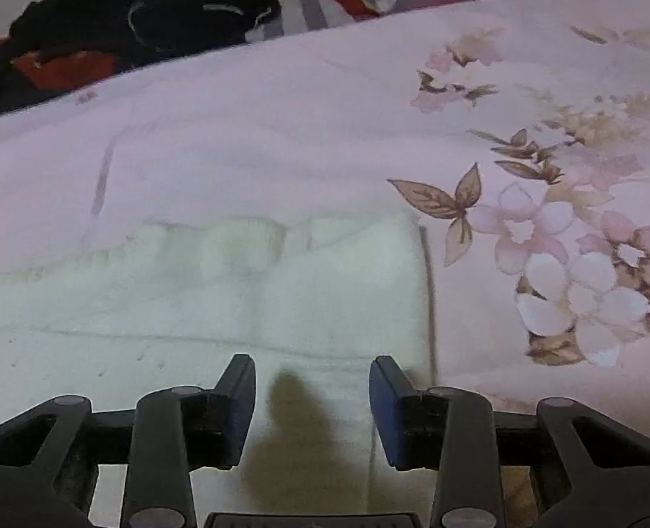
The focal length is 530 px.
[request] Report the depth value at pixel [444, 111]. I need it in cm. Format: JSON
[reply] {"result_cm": 31.3}
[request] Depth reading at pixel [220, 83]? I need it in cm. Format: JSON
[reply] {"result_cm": 37.6}
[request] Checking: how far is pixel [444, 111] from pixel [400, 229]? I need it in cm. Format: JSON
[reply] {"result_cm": 11.5}
